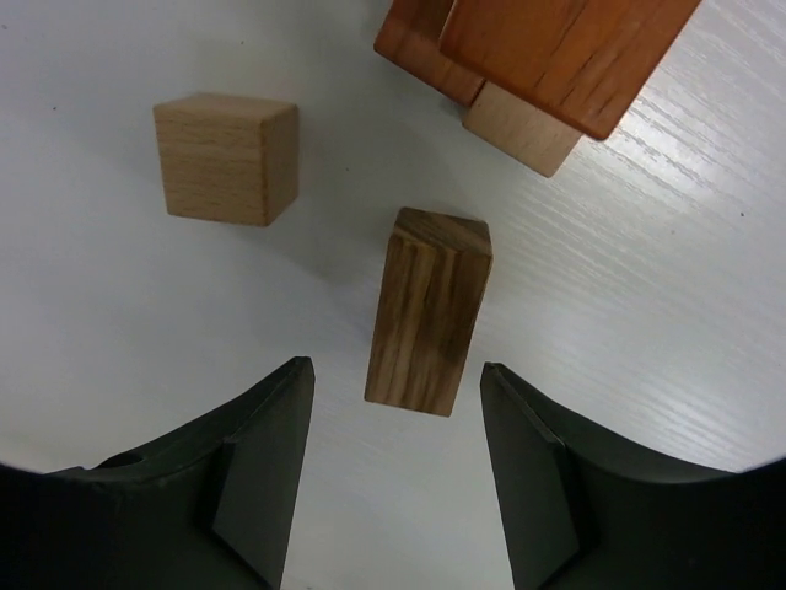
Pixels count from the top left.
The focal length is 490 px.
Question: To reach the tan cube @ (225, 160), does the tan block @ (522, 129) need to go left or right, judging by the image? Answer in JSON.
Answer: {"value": "left"}

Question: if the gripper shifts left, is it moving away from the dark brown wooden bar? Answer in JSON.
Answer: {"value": true}

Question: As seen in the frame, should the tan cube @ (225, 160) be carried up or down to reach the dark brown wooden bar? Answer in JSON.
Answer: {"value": "down"}

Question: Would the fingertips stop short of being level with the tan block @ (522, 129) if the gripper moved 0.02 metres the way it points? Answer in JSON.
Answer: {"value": true}

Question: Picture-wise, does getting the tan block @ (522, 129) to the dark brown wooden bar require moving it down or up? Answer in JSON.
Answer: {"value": "down"}

